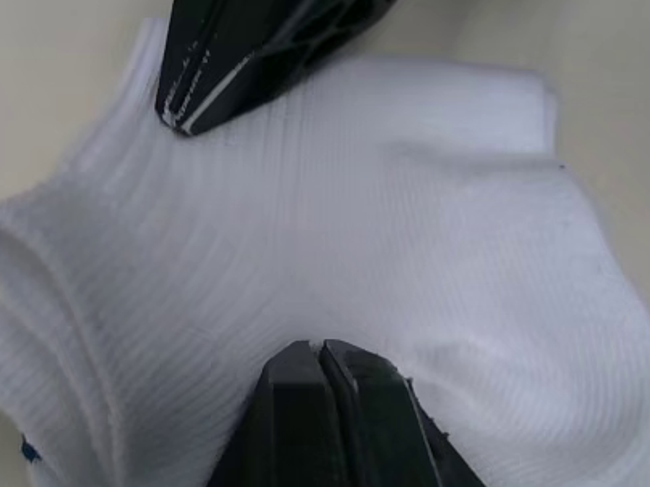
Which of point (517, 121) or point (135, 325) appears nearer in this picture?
point (135, 325)

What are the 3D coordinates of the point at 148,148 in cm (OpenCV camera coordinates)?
(-2.9, -1.5, 10.2)

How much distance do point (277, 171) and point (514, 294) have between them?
4.4 centimetres

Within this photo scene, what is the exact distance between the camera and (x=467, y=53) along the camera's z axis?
0.483 feet

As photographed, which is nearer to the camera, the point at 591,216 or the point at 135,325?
the point at 135,325

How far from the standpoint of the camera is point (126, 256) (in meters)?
0.087

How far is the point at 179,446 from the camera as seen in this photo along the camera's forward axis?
0.076m

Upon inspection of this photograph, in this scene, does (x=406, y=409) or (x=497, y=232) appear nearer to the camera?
(x=406, y=409)

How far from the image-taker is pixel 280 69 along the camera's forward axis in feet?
0.359

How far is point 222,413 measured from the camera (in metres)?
0.080

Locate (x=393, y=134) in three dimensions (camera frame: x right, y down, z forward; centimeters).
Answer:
(1.2, -2.0, 12.2)

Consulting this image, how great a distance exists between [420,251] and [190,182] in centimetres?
4.0

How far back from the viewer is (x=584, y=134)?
5.45 inches

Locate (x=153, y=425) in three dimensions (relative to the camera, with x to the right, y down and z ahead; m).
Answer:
(-0.022, 0.023, 0.076)

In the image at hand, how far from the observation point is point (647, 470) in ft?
0.311

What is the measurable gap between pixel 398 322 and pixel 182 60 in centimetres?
5.4

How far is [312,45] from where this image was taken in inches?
4.34

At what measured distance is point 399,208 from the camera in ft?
0.371

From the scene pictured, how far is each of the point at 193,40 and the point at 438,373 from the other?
65 mm

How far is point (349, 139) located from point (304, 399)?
61 mm

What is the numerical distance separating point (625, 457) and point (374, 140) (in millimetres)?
66
